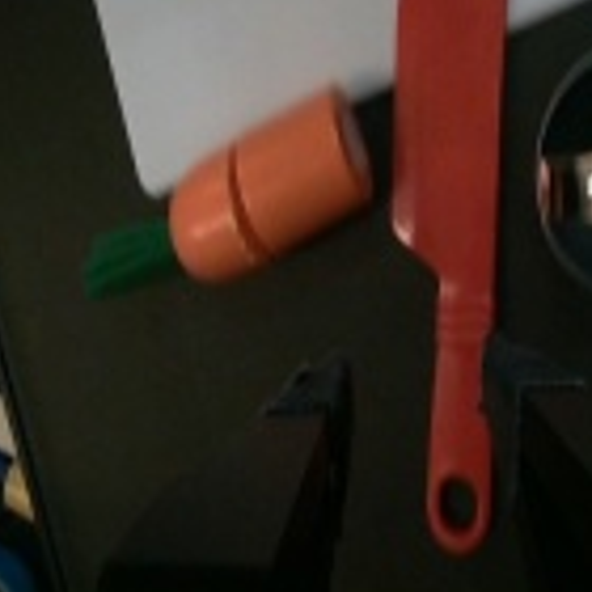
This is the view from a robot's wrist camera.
Of the two, the spot at <467, 112> and the spot at <116, 433>, the farther is the spot at <116, 433>.
From the lens, the spot at <285, 251> is about 273 mm away.
The spot at <183, 116> lies at a distance from the spot at <116, 433> of about 116 mm.
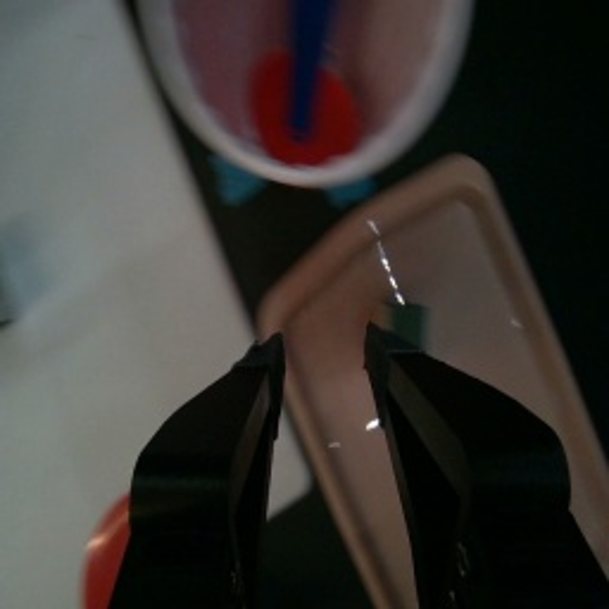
Of the two, the spot at <48, 393> and the spot at <262, 441>, the farther is the spot at <48, 393>.
From the lens, the spot at <255, 481> is about 108 mm away.
The spot at <262, 441> lies at a distance from the spot at <255, 481> of about 9 mm.
